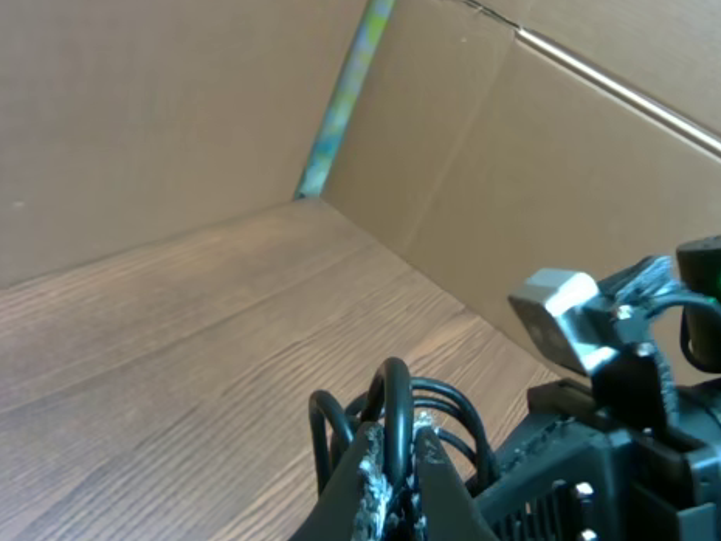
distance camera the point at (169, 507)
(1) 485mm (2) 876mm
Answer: 1
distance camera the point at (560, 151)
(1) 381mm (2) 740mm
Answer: 2
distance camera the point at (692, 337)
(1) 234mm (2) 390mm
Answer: 1
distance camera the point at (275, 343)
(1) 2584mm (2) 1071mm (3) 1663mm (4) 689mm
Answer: 4
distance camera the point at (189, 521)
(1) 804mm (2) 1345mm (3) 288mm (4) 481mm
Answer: 4
